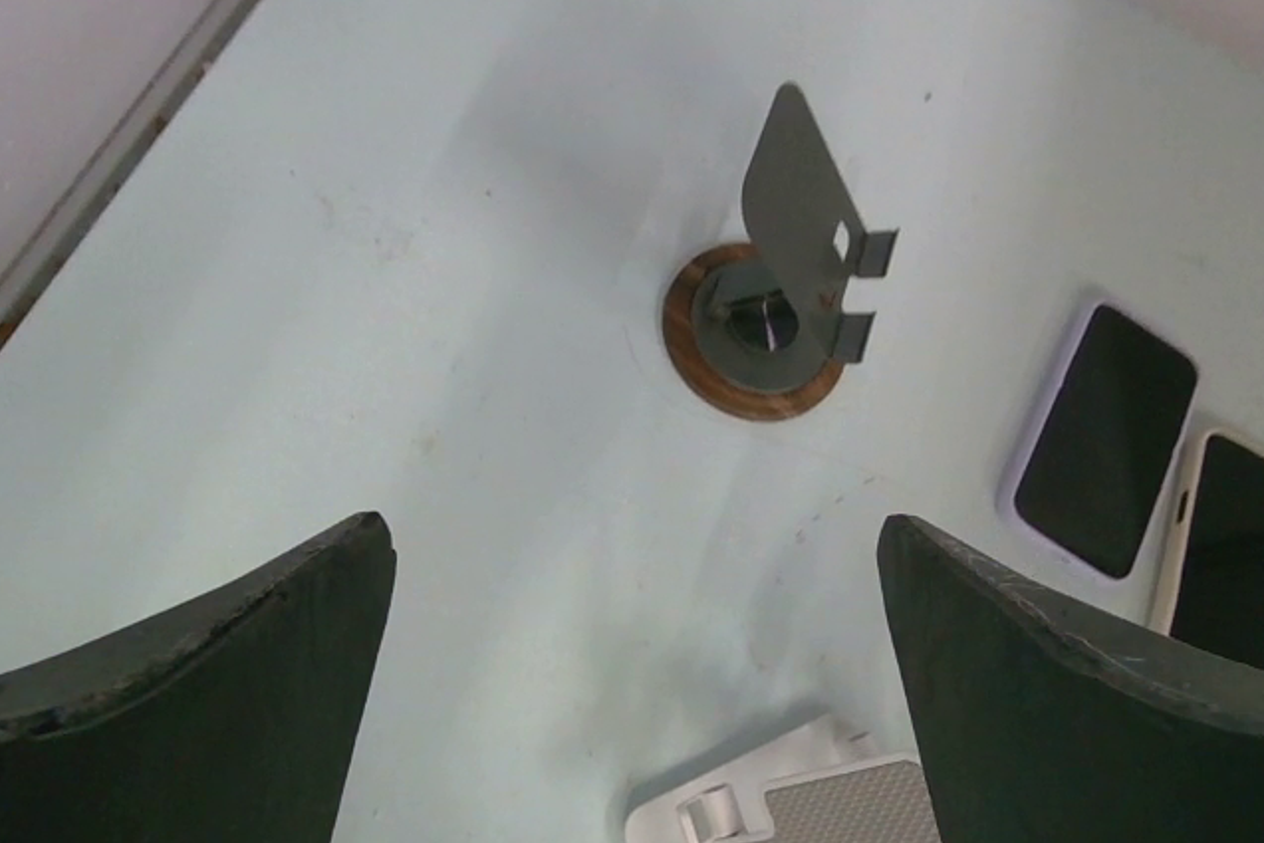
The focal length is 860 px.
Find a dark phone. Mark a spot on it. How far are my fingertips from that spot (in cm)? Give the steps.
Where the fingertips would meet: at (627, 538), depth ≈ 14.9 cm
Dark phone: at (1106, 445), depth ≈ 43.6 cm
Ahead = object depth - fingertip depth = 43.6 - 14.9 = 28.7 cm
Right of the fingertips ≈ 24.1 cm
Down from the fingertips ≈ -1.3 cm
Straight-line distance = √(ahead² + right² + down²) = √(28.7² + 24.1² + (-1.3)²) = 37.5 cm
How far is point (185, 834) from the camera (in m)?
0.085
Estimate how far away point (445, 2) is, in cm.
44.2
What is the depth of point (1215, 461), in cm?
44.8
